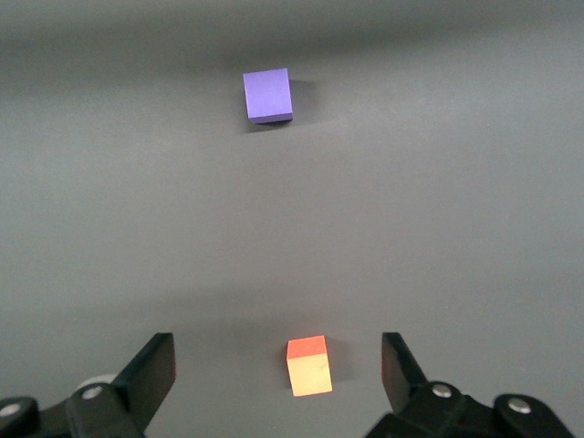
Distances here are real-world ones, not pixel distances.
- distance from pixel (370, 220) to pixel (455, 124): 19.5 cm
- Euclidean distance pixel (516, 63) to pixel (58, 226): 75.7 cm
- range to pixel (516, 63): 52.4 cm
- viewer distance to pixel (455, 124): 53.7 cm
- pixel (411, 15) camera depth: 51.9 cm
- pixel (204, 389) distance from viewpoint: 60.1 cm
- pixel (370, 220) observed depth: 55.8 cm
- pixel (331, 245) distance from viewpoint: 56.4 cm
